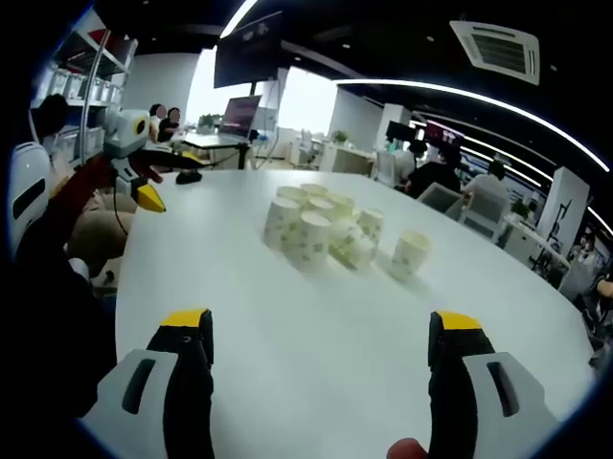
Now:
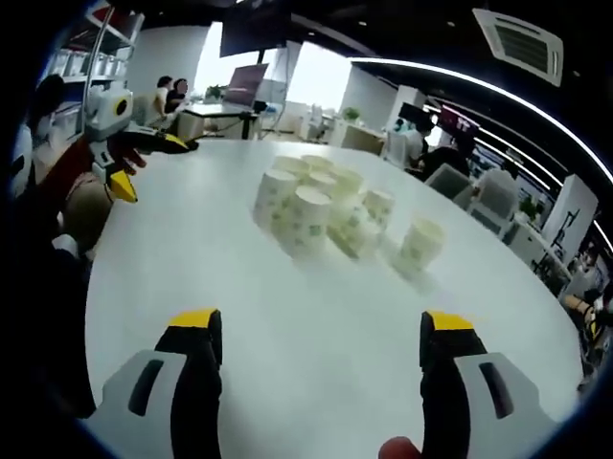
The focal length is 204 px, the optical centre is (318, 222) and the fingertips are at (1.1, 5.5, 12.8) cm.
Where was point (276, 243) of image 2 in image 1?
[284, 260]
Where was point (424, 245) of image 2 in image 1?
[411, 252]
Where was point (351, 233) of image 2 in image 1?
[348, 249]
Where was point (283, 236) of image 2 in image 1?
[291, 254]
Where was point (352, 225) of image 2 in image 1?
[348, 242]
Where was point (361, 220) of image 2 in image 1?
[356, 237]
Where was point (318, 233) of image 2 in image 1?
[321, 250]
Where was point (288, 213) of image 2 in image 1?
[295, 235]
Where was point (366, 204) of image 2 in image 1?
[360, 223]
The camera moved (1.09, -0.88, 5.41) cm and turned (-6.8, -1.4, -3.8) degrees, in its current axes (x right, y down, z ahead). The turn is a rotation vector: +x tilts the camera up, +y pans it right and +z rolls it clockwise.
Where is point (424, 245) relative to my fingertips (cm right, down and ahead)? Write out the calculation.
Match in image 1: (411, 252)
Lens distortion: too large to triangulate
Estimated depth ~ 30.1 cm
Right of the camera ~ 17.4 cm
Down from the camera ~ 3.8 cm
From the fingertips = (right, down, depth) - fingertips = (17.4, 3.8, 30.1) - (1.1, 5.5, 12.8) = (16.3, -1.7, 17.3) cm
Is that point where the fingertips would close? no
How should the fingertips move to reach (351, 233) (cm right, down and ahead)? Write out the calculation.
Match in image 1: (348, 249)
Lens distortion: small
With the camera's turn undone = (348, 249) rotated by (6.8, 1.4, 3.8) degrees = (352, 227)
Shift in y = 227 - 233 = -6 px, too small to triangulate
Estimated depth ~ 30.7 cm
Right of the camera = (x - centre x) * depth / focal length = (351 - 318) * 30.7 / 204 = 5.0 cm
Down from the camera = (y - centre y) * depth / focal length = (233 - 222) * 30.7 / 204 = 1.7 cm
From the fingertips = (right, down, depth) - fingertips = (5.0, 1.7, 30.7) - (1.1, 5.5, 12.8) = (3.9, -3.8, 17.9) cm
Is that point where the fingertips would close? no
